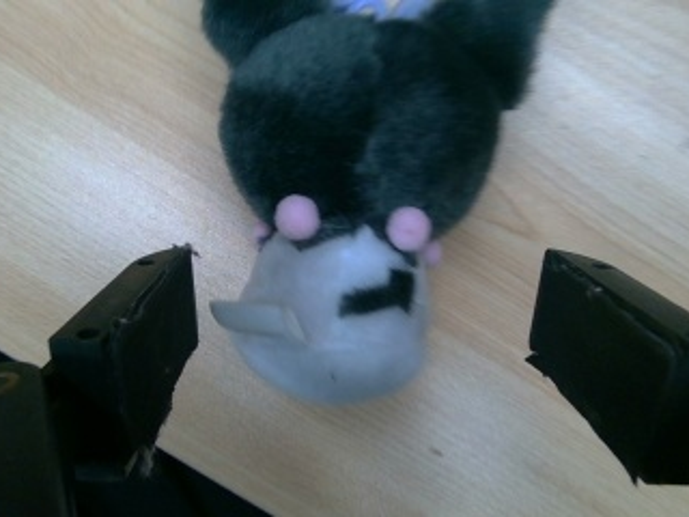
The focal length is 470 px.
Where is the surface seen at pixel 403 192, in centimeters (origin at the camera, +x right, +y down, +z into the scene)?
(1.4, -1.5, 11.1)

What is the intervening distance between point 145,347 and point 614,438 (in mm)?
77

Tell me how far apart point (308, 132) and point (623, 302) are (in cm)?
7.2

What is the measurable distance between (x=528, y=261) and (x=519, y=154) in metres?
0.035

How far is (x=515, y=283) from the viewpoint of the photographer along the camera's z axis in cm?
15.7

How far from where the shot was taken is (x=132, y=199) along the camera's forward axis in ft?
0.519

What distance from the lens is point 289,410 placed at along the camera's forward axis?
166mm

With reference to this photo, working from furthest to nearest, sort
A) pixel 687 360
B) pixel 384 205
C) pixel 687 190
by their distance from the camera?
1. pixel 687 190
2. pixel 384 205
3. pixel 687 360

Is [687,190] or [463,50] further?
[687,190]

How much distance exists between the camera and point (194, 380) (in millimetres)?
166

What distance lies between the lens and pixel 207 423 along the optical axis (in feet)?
0.553

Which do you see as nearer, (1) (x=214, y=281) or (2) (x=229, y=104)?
(2) (x=229, y=104)

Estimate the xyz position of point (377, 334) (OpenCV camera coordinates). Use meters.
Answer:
(0.008, 0.018, 0.110)

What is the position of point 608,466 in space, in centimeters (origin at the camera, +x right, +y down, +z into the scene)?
(9.1, 7.2, 16.4)

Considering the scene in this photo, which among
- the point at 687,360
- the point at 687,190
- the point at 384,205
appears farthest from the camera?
the point at 687,190

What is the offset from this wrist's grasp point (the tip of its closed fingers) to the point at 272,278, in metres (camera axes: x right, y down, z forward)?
(-0.022, -0.001, 0.002)

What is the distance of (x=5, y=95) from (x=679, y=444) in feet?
0.668

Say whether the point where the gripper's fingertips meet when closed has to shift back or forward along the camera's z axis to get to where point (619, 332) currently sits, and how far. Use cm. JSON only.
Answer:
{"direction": "back", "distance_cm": 3.8}

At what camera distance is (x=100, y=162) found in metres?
0.157

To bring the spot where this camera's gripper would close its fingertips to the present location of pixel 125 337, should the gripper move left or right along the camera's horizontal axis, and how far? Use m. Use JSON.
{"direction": "left", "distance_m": 0.036}

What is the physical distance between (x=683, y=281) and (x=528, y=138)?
68mm

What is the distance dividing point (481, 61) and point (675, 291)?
10.1 centimetres

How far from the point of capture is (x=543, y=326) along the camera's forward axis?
9.6 centimetres

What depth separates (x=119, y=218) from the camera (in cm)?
15.9

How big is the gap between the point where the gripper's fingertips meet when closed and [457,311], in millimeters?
58

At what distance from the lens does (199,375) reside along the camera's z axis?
6.54 inches

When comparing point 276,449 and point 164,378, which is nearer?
point 164,378
